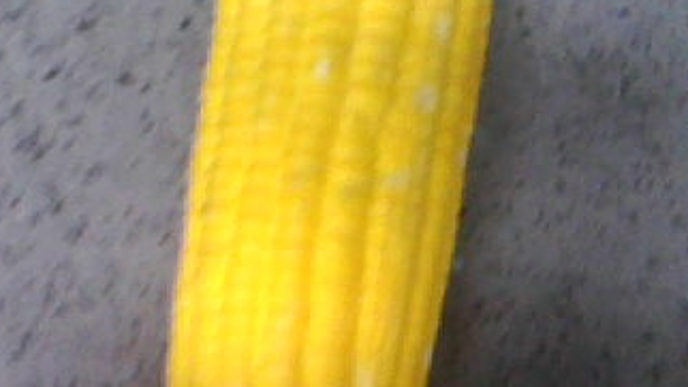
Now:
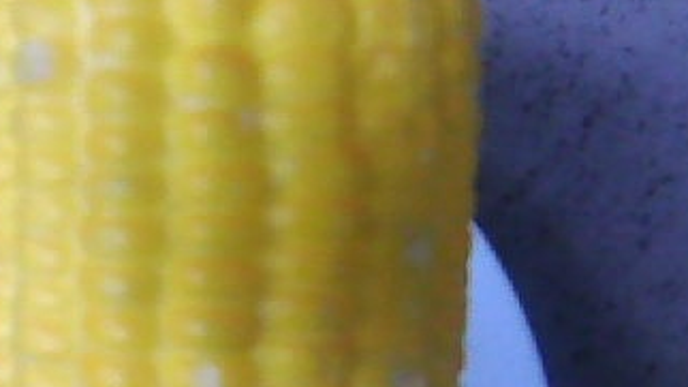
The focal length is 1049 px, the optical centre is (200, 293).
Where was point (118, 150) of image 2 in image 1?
moved
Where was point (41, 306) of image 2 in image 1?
moved
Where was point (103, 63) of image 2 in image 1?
moved
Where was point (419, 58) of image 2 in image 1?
moved
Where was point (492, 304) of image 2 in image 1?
out of view
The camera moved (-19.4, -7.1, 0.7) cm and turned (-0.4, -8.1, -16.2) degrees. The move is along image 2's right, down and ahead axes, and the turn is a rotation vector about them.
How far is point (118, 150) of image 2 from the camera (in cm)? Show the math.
In image 1: it moved, so can't triangulate
Depth ~ 8.2 cm
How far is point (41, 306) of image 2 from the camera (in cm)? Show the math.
In image 1: it moved, so can't triangulate
Depth ~ 8.6 cm
